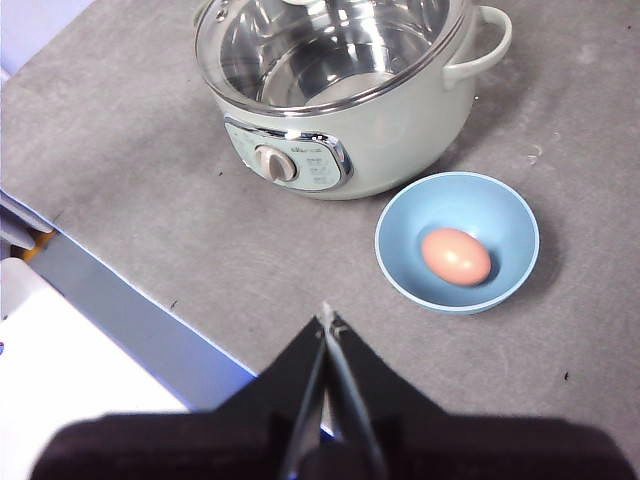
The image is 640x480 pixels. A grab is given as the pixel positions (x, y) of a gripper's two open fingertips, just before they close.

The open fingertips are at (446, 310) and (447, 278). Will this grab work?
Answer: No

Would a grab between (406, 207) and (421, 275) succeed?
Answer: No

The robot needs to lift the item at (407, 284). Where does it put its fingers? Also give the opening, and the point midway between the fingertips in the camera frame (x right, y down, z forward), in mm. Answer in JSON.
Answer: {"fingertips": [[367, 253], [446, 253]], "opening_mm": 65, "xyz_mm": [66, 12, 380]}

